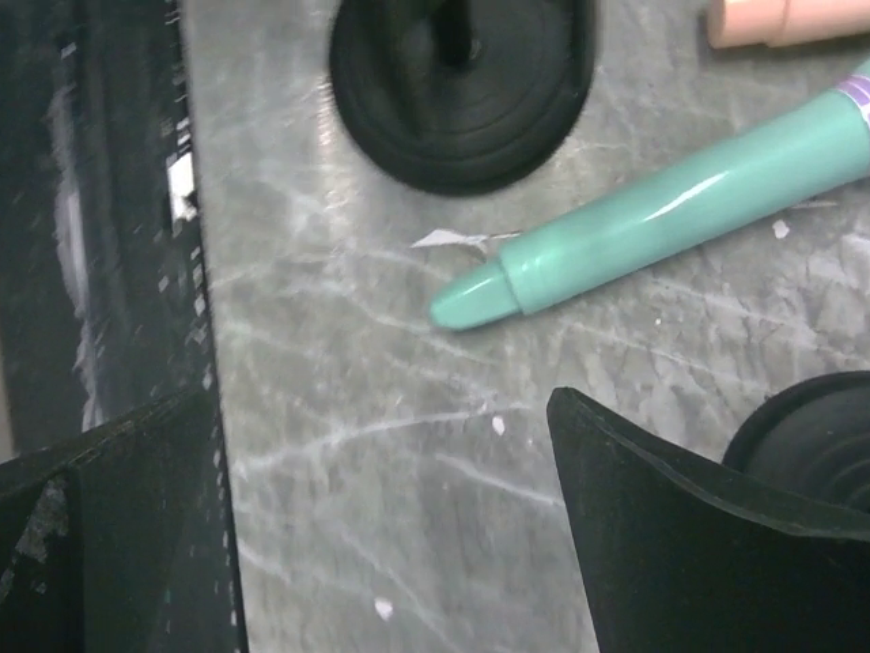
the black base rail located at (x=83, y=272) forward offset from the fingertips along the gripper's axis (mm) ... 127
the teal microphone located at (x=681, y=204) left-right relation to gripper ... right
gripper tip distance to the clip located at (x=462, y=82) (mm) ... 154
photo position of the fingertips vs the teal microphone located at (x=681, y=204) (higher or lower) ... lower
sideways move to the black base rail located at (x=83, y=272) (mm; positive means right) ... -153
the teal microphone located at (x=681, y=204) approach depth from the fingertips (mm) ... 93
